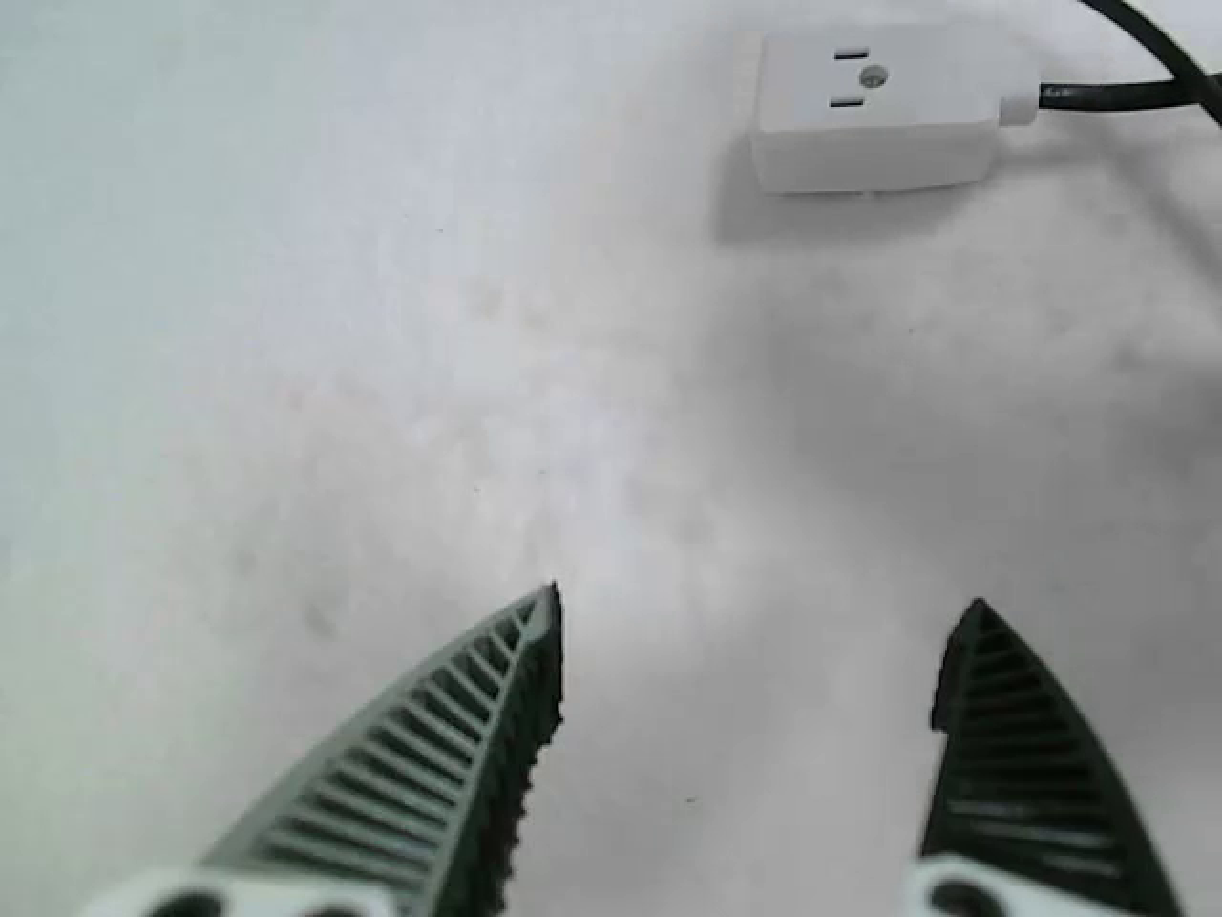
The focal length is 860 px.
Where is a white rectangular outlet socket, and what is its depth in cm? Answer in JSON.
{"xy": [877, 106], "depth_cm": 17.5}
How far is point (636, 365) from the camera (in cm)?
19.6
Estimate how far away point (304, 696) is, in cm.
19.3
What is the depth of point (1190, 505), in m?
0.153
